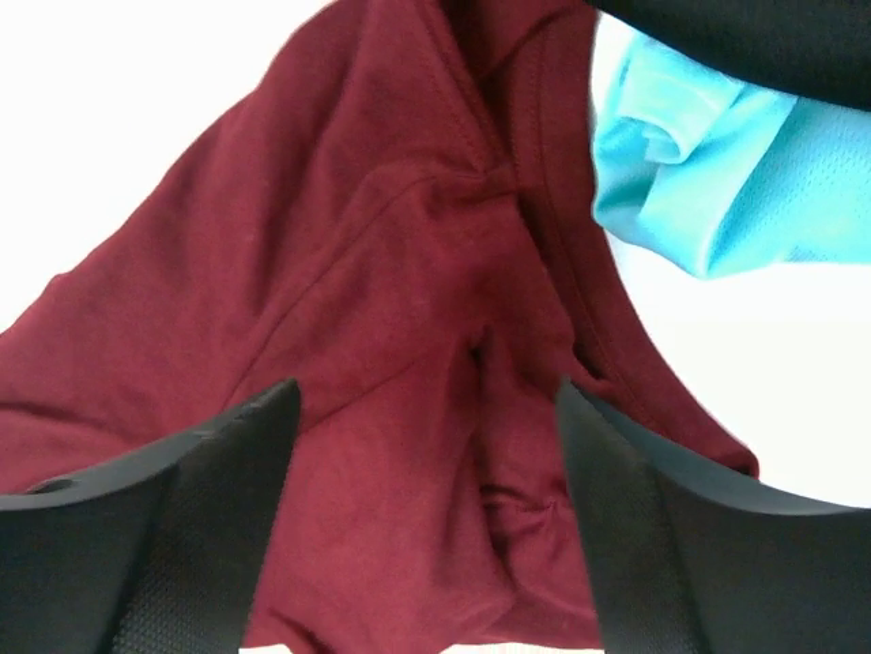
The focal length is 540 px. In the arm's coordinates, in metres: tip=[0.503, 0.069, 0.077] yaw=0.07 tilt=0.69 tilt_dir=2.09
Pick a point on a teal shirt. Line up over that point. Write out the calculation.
Teal shirt: pixel (709, 164)
Where the gripper would land: (479, 342)
Gap right in the image ≈ 0.066 m
Gap up in the image ≈ 0.062 m
Image right, in the arm's axes = (cos(yaw), sin(yaw)) = (cos(0.07), sin(0.07)) = (0.998, 0.070)
Image up, in the arm's axes = (-sin(yaw), cos(yaw)) = (-0.070, 0.998)
Move = gap right * image right + gap up * image up = 0.066 * (0.998, 0.070) + 0.062 * (-0.070, 0.998) = (0.062, 0.066) m
New position = tip + move = (0.503, 0.069) + (0.062, 0.066) = (0.565, 0.135) m
Distance to move = sqrt(0.062^2 + 0.066^2) = 0.091 m
Lined up already (within 0.02 m)? 0.091 >= 0.02, so no
